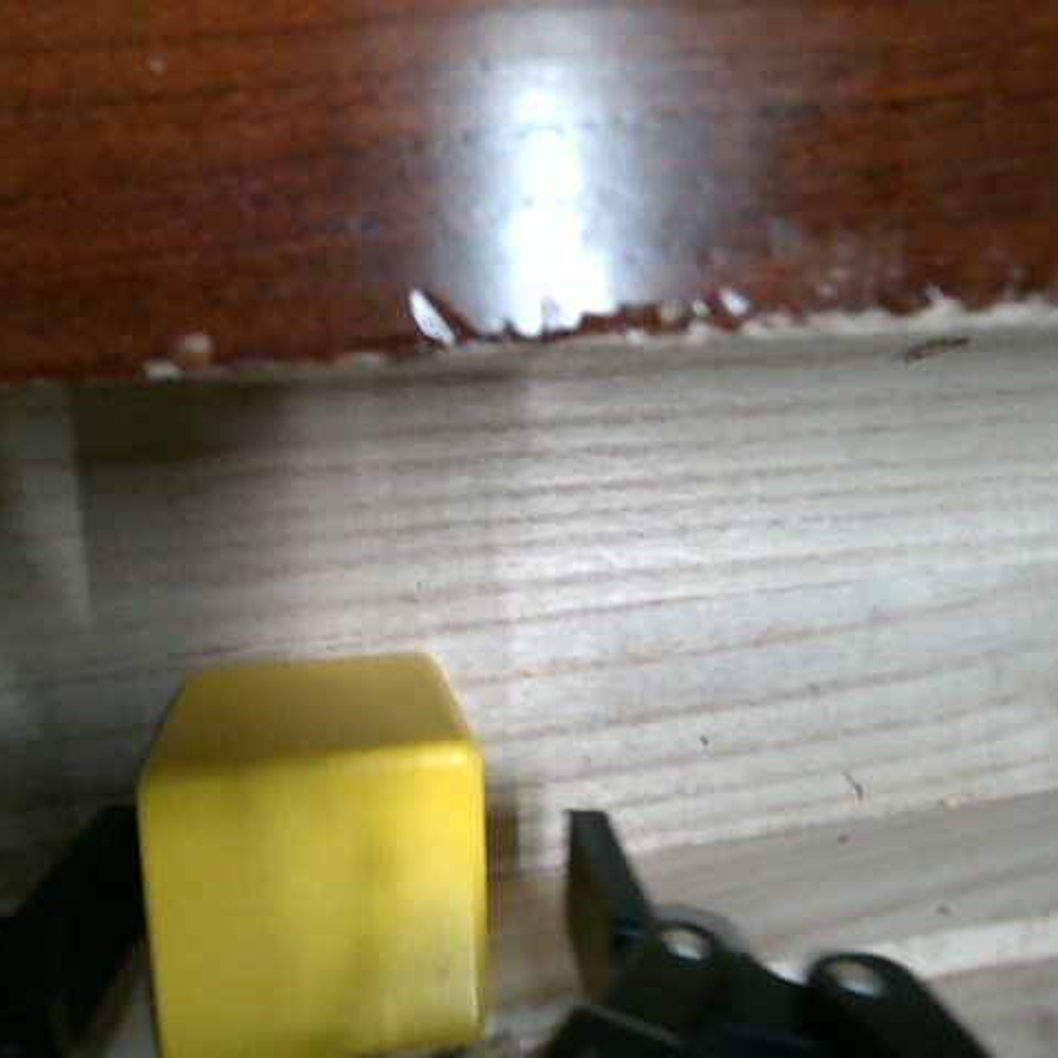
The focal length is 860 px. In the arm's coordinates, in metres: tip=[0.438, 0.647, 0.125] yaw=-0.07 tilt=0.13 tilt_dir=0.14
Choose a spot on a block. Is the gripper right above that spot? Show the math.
Block: pixel (309, 860)
Spot straight below the gripper: (363, 842)
Gap right in the image ≈ -0.010 m
Gap up in the image ≈ 0.016 m (measured parallel to the ground, though from here the point appears below the landing spot)
Image right, in the arm's axes = (cos(yaw), sin(yaw)) = (cos(-0.07), sin(-0.07)) = (0.998, -0.070)
Image up, in the arm's axes = (-sin(yaw), cos(yaw)) = (0.070, 0.998)
Move = gap right × image right + gap up × image up = -0.010 × (0.998, -0.070) + 0.016 × (0.070, 0.998) = (-0.009, 0.017) m
Target = tip + move = (0.438, 0.647) + (-0.009, 0.017) = (0.429, 0.664) m
Length of the move = √((-0.009)² + 0.017²) = 0.019 m
Lined up (within 0.02 m)? 0.019 < 0.02, so yes
